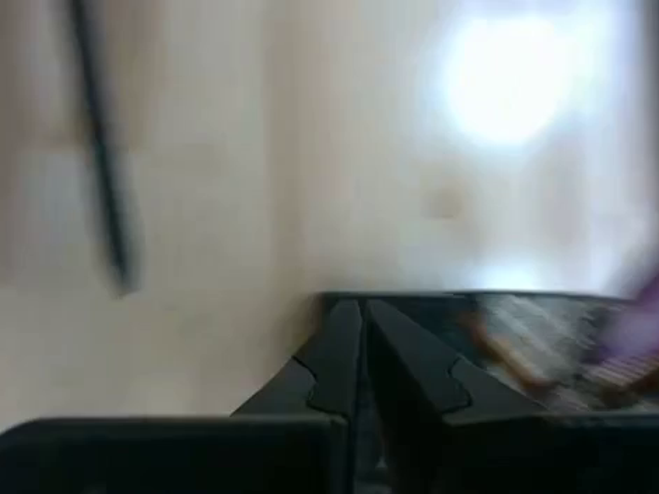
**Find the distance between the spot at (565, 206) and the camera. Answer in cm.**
29 cm

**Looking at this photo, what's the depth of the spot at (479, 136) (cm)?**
26 cm

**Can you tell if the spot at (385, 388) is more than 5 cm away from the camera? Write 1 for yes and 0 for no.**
1

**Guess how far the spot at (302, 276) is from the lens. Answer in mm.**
201 mm

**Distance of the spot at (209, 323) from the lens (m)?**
0.18 m

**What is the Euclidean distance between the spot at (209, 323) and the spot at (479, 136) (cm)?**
18 cm

